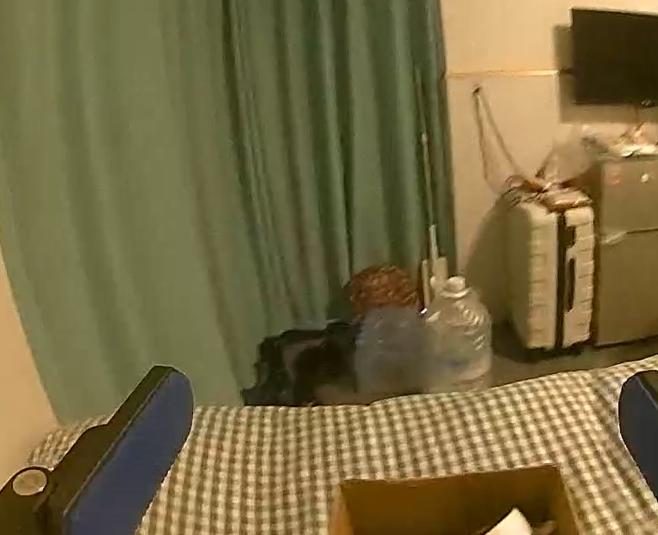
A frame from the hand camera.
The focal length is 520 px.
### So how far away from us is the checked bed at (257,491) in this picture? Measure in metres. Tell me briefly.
0.61 m from the camera.

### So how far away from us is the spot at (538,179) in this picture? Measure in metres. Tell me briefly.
2.03 m from the camera.

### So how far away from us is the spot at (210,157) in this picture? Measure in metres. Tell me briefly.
1.90 m from the camera.

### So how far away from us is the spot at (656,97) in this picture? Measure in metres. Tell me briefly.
1.94 m from the camera.

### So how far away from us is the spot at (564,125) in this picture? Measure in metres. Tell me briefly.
2.08 m from the camera.

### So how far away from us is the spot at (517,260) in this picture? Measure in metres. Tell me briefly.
2.01 m from the camera.

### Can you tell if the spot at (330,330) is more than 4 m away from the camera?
no

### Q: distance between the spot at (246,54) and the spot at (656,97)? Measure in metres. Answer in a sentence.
The distance is about 1.89 m.

